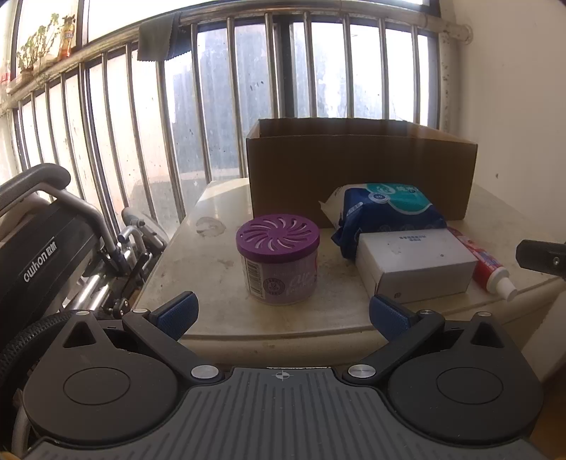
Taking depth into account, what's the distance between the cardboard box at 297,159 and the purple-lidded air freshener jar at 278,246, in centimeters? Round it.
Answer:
13
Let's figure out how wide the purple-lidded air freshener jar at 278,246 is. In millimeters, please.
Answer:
62
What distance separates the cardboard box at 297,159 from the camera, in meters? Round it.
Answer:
0.29
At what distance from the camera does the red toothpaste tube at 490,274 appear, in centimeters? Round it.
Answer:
20
